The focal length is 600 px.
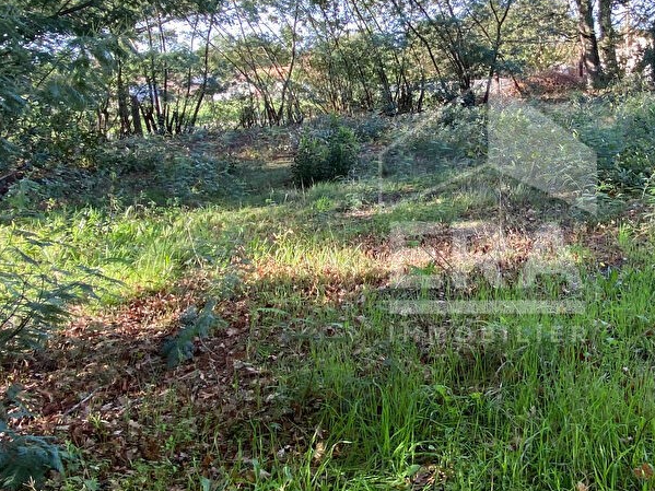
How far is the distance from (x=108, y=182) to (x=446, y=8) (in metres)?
7.68

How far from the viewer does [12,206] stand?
755 cm

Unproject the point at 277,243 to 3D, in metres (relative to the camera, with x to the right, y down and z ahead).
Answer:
(-0.33, -0.04, 5.43)

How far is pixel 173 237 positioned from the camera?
5.88m

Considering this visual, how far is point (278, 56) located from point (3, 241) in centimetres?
1167

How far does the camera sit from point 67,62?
8.60ft

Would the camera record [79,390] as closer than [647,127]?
Yes

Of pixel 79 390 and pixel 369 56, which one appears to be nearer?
pixel 79 390

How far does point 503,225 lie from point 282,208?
9.83 feet

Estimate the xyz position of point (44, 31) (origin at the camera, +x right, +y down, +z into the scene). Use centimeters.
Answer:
(-135, -111, 351)

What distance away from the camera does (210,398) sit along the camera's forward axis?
2974 millimetres

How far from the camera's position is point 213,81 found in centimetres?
1600

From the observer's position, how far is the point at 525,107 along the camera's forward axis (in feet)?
35.6

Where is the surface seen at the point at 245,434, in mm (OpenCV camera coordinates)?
(-279, 759, 2692)

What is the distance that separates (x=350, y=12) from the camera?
13.1 metres

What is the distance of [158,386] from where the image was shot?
318cm

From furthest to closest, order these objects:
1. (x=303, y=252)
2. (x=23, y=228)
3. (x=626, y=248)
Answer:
(x=23, y=228)
(x=303, y=252)
(x=626, y=248)

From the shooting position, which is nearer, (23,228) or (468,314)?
(468,314)

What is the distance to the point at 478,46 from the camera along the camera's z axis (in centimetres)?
1314

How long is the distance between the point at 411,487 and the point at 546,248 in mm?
2785

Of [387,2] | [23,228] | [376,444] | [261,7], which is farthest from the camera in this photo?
[261,7]

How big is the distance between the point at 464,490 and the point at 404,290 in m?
2.03

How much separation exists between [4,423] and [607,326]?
258cm
